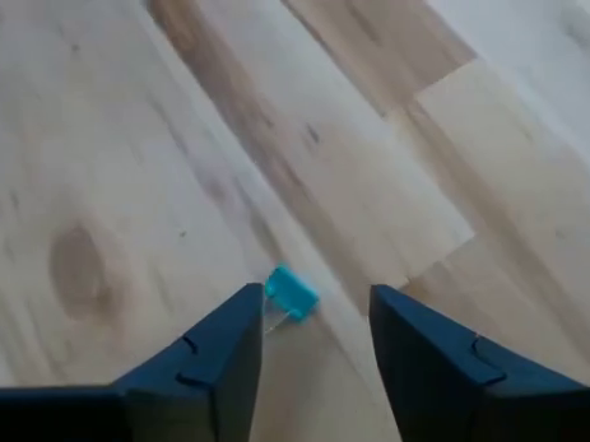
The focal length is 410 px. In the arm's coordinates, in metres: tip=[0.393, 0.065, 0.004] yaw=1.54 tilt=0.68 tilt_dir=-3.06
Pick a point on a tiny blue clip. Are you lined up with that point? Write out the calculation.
Tiny blue clip: pixel (291, 293)
Going straight down, the gripper lands at: (323, 306)
Offset right in the picture ≈ -0.010 m
Offset up in the picture ≈ 0.003 m
Picture right, in the arm's axes = (cos(yaw), sin(yaw)) = (cos(1.54), sin(1.54)) = (0.031, 1.000)
Picture up, in the arm's axes = (-sin(yaw), cos(yaw)) = (-1.000, 0.031)
Move = offset right · picture right + offset up · picture up = -0.010 · (0.031, 1.000) + 0.003 · (-1.000, 0.031) = (-0.003, -0.010) m
Goal = tip + move = (0.393, 0.065) + (-0.003, -0.010) = (0.390, 0.055) m
Distance to move = √((-0.003)² + (-0.010)²) = 0.010 m
Lined up (within 0.02 m)? 0.010 < 0.02, so yes
